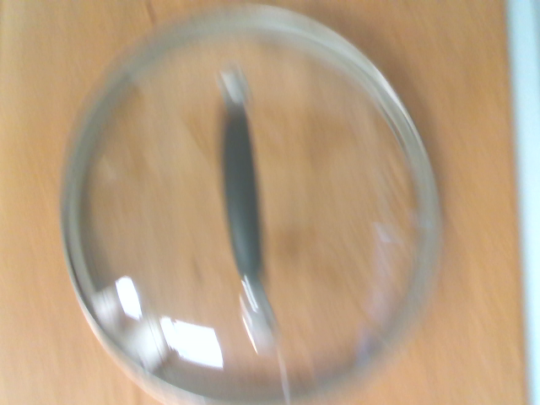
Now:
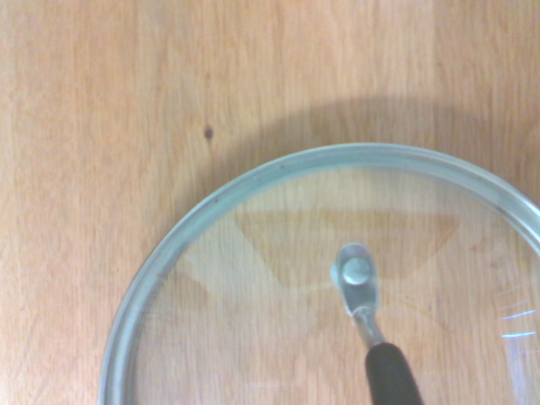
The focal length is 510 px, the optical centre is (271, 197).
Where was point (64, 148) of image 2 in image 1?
[69, 47]
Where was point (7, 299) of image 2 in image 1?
[17, 149]
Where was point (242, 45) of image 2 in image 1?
out of view
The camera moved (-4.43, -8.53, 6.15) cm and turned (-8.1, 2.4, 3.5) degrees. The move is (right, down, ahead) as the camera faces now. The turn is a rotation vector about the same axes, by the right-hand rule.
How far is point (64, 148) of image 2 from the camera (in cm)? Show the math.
Same point in image 1: (69, 47)
Lens distortion: small
Corrected for the turn = (69, 47) rotated by (8.1, -2.4, -3.5) degrees = (21, -24)
Disparity in y = -24 - 148 = -172 px
Pixels from centre = -24 - 197 = -221 px
Depth = (focal length * move down - pixels from centre * move ahead) / disparity = (510 * (-8.53) - (-221) * 6.15) / (-172) = (-4350.3 - (-1359.15)) / (-172) = -2991.15 / (-172) = 17.4 cm
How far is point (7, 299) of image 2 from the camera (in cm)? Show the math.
Same point in image 1: (17, 149)
Lens distortion: small
Corrected for the turn = (17, 149) rotated by (8.1, -2.4, -3.5) degrees = (-21, 90)
Disparity in y = 90 - 299 = -209 px
Pixels from centre = 90 - 197 = -107 px
Depth = (focal length * move down - pixels from centre * move ahead) / disparity = (510 * (-8.53) - (-107) * 6.15) / (-209) = (-4350.3 - (-658.05)) / (-209) = -3692.25 / (-209) = 17.7 cm
